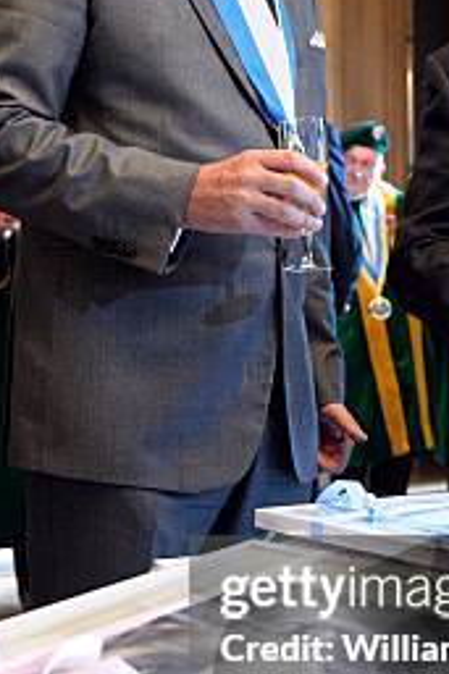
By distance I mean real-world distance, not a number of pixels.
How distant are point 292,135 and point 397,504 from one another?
353 mm

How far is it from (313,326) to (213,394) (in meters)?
0.21

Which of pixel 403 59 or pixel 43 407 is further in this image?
pixel 403 59

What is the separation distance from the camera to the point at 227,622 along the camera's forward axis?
63 centimetres

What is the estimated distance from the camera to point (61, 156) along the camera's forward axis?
1.07 metres

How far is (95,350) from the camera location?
1.14 meters

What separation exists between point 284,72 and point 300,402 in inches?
13.2

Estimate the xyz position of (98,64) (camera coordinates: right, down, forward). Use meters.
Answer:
(-0.11, -0.25, 1.17)

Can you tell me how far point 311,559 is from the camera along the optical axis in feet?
2.31

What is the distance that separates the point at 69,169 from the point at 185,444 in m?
0.27

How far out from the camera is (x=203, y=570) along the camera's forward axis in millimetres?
713

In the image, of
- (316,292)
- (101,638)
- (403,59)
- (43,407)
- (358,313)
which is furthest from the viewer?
(403,59)

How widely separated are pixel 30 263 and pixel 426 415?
238 cm

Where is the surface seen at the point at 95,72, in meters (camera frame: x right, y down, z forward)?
(-0.12, -0.24, 1.18)

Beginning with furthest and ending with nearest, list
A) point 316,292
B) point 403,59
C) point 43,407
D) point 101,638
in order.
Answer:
1. point 403,59
2. point 316,292
3. point 43,407
4. point 101,638

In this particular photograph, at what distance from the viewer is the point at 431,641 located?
1.92ft

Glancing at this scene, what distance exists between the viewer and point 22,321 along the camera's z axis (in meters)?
1.18

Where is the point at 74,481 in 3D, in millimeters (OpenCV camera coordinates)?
(-135, 131, 1154)

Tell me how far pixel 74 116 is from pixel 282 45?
0.76 feet

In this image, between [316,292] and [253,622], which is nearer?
[253,622]

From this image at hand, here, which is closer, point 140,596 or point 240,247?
point 140,596

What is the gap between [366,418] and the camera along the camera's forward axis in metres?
3.37

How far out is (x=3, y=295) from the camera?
2893mm
